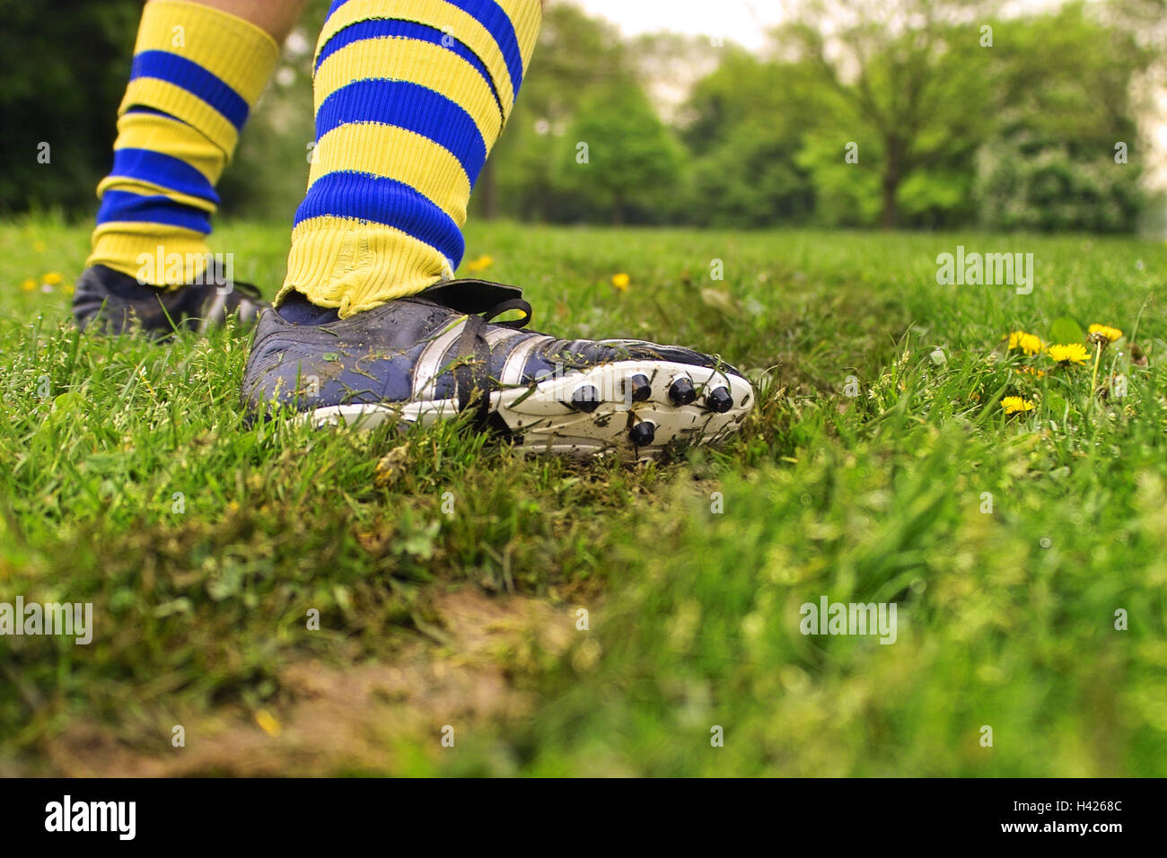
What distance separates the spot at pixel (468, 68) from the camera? about 59.9 centimeters
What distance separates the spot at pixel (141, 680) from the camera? about 38.2 centimeters
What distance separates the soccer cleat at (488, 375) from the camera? about 55.4 centimeters
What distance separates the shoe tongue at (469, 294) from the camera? about 62.2 centimeters
